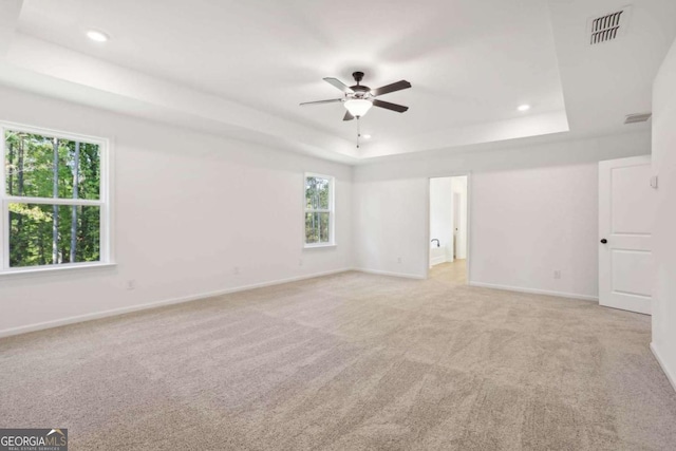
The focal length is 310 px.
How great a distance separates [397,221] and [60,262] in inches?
217

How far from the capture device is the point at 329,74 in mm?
3373

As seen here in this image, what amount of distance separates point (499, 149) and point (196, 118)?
191 inches

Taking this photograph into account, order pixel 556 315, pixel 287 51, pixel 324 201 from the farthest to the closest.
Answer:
pixel 324 201, pixel 556 315, pixel 287 51

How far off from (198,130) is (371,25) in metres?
3.08

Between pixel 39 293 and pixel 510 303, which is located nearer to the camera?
pixel 39 293

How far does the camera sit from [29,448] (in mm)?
1678

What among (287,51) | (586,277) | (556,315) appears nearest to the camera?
(287,51)

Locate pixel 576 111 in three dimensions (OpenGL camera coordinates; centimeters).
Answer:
(277, 133, -363)

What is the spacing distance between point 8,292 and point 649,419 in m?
5.37

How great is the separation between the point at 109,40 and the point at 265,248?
3.53 meters

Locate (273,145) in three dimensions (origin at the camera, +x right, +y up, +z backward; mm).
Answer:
(-1131, 1397, -5422)

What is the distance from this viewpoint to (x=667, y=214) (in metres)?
2.37

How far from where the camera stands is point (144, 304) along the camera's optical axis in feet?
13.4

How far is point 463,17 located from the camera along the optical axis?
240 cm

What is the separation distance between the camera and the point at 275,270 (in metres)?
5.71

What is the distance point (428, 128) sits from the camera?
5367 mm

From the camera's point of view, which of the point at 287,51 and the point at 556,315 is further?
the point at 556,315

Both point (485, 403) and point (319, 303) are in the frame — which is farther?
point (319, 303)

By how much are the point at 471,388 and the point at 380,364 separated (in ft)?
2.27

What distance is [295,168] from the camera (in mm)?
6078

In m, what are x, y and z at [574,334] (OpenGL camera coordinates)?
(2.47, -1.14, -3.26)

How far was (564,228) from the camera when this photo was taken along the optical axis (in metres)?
4.90
